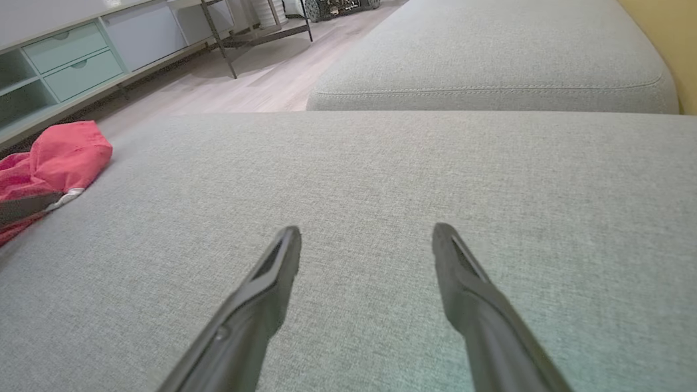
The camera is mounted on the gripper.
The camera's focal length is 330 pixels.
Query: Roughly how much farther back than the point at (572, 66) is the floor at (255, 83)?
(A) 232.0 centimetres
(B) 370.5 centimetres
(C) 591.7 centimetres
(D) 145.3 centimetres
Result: D
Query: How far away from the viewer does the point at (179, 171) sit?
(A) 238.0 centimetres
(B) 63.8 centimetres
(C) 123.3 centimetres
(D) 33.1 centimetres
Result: D
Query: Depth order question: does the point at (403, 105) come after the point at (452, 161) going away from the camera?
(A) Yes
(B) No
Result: A
